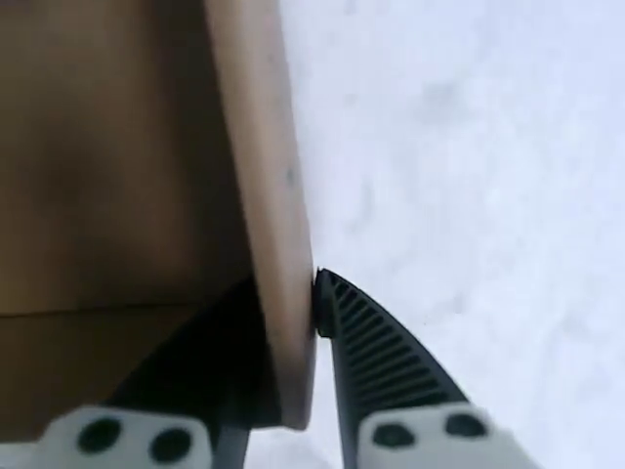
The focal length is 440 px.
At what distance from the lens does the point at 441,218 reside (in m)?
0.13

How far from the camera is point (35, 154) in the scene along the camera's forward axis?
0.422ft

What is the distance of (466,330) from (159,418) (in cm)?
10.7

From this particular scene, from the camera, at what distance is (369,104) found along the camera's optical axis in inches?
4.70

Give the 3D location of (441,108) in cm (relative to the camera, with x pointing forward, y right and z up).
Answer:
(11.9, 3.2, 3.4)

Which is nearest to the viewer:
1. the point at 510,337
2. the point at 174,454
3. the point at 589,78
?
the point at 174,454

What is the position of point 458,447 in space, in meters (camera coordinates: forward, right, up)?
(0.072, 0.022, -0.035)

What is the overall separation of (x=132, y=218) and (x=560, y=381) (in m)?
0.16

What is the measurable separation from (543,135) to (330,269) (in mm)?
73

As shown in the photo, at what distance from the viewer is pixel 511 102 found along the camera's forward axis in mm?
116

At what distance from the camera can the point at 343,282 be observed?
0.12 metres

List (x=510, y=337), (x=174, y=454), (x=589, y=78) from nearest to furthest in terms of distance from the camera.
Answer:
(x=174, y=454)
(x=589, y=78)
(x=510, y=337)

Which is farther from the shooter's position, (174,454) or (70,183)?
(70,183)

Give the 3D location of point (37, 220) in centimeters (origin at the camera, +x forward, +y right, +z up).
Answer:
(13.7, -8.8, 0.5)

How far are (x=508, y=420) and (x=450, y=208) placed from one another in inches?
3.76

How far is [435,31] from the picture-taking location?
4.35 inches

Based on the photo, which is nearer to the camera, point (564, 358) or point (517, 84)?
point (517, 84)

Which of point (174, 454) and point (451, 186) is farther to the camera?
point (451, 186)

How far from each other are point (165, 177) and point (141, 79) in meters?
0.03

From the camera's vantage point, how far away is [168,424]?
2.96 inches

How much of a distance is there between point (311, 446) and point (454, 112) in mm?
145

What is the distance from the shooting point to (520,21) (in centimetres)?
10.9

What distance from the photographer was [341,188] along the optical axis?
0.429ft
